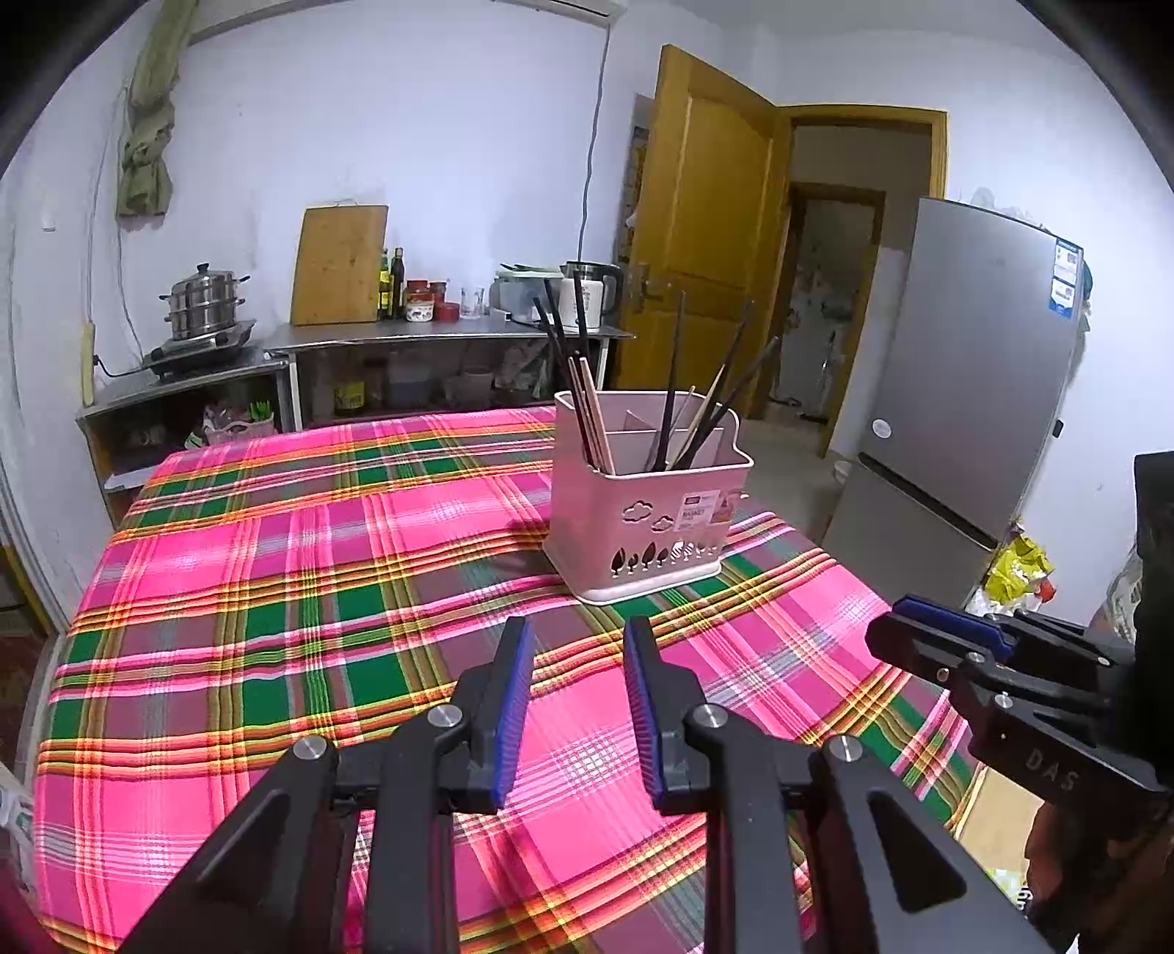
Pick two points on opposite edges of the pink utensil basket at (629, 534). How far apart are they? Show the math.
Physical size ≈ 18.0 cm
Edges: (640, 595), (656, 392)
Size in the image = √((656 − 640)² + (595 − 392)²) = 204 px
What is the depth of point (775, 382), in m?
3.461
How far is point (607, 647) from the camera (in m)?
0.310
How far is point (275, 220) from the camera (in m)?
1.056
